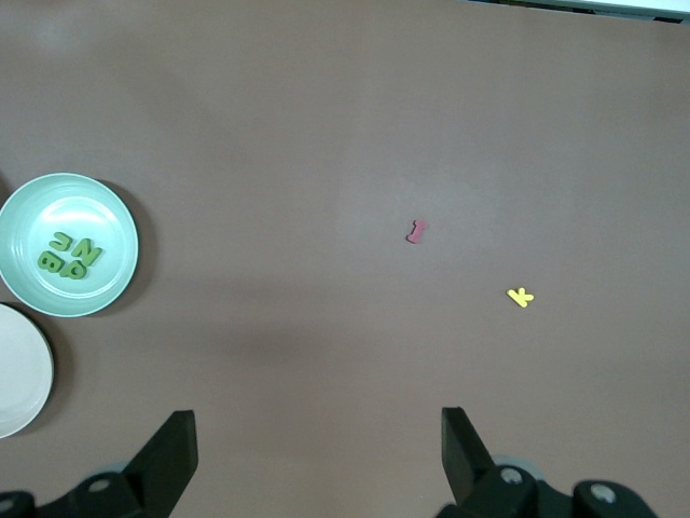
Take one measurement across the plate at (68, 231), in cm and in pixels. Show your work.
Physical size ≈ 19.9 cm
Edges: (68, 316), (69, 173)
Size in the image = √((69 − 68)² + (316 − 173)²) = 143 px
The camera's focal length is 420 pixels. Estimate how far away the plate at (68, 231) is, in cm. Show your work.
Depth = focal length × physical size / size in the image = 420 × 19.9 / 143 = 58.4 cm
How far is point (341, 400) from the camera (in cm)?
61.0
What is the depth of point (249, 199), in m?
0.595
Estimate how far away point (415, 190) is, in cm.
59.6
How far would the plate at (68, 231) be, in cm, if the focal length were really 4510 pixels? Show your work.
Depth = focal length × physical size / size in the image = 4510 × 19.9 / 143 = 627.6 cm
